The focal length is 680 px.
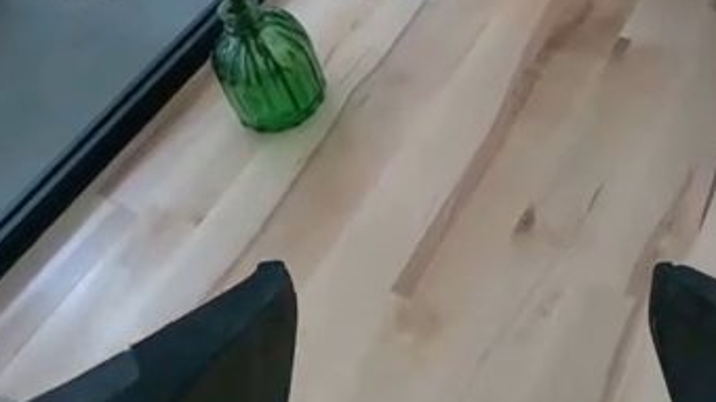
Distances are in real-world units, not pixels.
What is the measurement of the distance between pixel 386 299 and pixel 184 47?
0.266 m

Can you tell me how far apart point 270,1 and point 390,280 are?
284 mm

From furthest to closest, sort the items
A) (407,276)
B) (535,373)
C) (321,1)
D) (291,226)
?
1. (321,1)
2. (291,226)
3. (407,276)
4. (535,373)

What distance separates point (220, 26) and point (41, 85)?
67.67 inches

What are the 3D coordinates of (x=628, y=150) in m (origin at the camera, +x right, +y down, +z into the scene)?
(0.154, -0.029, 0.375)

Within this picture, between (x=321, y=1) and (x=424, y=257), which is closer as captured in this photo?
(x=424, y=257)

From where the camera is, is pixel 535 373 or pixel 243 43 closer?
pixel 535 373

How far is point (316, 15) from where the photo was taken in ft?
1.702

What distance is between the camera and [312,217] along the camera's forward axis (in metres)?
0.405

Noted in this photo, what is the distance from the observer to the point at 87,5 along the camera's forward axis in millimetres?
2229

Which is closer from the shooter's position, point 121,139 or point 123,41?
point 121,139

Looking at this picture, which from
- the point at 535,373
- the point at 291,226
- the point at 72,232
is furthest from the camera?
the point at 72,232

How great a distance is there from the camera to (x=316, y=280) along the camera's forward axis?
1.240ft

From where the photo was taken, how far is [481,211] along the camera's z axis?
1.236 feet

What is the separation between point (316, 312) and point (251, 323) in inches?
11.16

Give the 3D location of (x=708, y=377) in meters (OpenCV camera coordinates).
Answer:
(0.046, 0.023, 0.086)

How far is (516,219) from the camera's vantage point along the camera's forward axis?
0.367 metres

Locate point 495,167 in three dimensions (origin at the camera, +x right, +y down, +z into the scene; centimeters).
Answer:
(8.1, -2.0, 39.2)

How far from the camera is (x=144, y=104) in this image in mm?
490

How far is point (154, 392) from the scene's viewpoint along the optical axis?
0.222 feet

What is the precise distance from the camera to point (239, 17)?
414 mm

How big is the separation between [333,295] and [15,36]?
2.206m

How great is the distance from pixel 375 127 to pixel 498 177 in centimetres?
9.0
